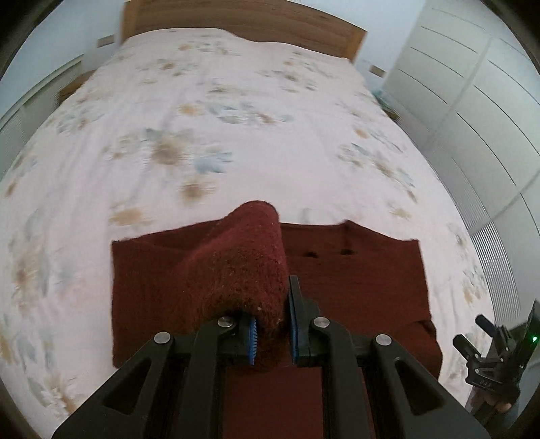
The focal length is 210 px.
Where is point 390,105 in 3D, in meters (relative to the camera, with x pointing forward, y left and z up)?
(1.514, -1.109, 1.176)

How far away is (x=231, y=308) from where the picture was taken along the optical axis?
0.257ft

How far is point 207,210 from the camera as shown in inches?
12.53

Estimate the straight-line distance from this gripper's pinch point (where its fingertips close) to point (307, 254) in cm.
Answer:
18.5

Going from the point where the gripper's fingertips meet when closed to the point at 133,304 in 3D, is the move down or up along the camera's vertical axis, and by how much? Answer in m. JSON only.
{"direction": "down", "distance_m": 0.059}

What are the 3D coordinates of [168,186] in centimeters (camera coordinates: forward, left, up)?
(32.0, 18.4, 7.1)

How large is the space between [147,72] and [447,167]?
189.6 centimetres

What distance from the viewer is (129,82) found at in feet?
1.627

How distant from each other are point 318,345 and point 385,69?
232.4cm

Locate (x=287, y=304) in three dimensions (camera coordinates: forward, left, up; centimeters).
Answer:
(8.9, -0.6, -3.4)

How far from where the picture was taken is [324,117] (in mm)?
632

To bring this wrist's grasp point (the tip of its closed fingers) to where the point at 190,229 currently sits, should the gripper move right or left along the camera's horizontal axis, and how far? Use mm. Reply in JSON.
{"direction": "left", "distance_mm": 118}

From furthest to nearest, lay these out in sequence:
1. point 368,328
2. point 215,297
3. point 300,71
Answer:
point 300,71, point 368,328, point 215,297

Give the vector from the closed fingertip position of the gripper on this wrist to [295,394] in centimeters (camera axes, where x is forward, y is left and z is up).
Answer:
(6.6, -2.6, -17.3)

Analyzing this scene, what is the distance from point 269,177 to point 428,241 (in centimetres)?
45.1

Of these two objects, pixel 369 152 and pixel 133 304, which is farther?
pixel 369 152

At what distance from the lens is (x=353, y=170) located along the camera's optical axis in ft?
1.630

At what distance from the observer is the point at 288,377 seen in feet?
0.681

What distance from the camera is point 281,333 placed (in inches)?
3.22

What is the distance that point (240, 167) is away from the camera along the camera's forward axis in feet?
1.277

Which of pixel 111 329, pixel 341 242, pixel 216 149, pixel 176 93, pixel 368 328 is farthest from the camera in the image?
pixel 176 93

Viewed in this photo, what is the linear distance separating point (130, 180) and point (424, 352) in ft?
2.086

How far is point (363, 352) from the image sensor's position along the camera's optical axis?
0.198ft

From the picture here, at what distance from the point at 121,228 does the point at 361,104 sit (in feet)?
3.714

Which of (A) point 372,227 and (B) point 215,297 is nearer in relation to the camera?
(B) point 215,297

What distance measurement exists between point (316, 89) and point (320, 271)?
33.99 inches

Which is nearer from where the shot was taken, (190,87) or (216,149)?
(216,149)
